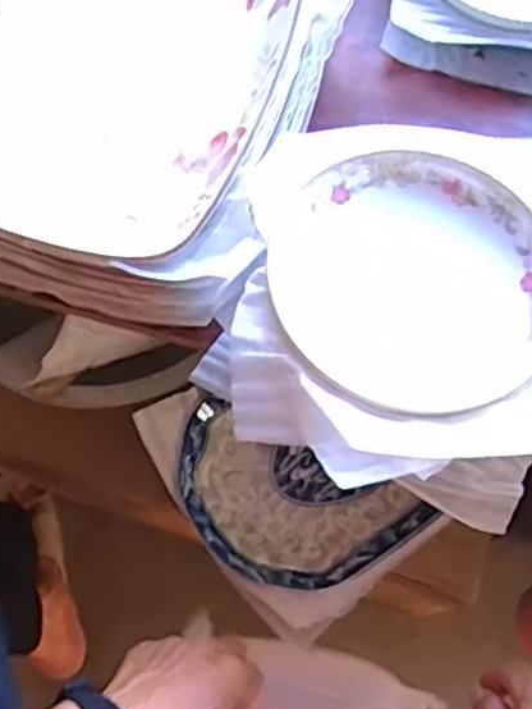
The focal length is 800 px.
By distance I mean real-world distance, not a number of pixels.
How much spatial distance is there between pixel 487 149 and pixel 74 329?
335 millimetres

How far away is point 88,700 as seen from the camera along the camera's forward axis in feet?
1.526

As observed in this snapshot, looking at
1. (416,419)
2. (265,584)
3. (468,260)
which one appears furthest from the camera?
(265,584)

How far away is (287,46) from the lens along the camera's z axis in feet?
1.765

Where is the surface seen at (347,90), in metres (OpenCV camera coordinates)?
(0.066, -0.215, 0.654)

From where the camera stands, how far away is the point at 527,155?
508 mm

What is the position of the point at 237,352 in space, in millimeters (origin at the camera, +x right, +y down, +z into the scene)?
(-16, -1, 450)

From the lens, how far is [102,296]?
0.532 m

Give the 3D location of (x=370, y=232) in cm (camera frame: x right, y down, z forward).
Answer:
(6.6, -7.7, 50.3)

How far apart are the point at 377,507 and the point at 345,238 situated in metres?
0.243

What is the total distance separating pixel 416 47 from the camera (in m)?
0.646

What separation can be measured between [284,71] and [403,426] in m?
0.255

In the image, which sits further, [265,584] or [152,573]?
[152,573]

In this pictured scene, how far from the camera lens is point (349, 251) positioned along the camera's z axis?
496 mm

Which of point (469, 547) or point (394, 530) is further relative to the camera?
point (469, 547)

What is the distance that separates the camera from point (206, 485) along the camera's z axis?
0.642 meters

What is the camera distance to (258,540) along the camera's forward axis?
2.083 ft

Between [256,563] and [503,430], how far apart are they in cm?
26.3

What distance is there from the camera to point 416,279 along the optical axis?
49.3cm

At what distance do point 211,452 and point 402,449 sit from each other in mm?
261

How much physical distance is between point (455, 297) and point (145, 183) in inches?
8.31

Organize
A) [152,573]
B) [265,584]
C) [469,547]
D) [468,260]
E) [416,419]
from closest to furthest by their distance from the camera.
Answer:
1. [416,419]
2. [468,260]
3. [265,584]
4. [469,547]
5. [152,573]
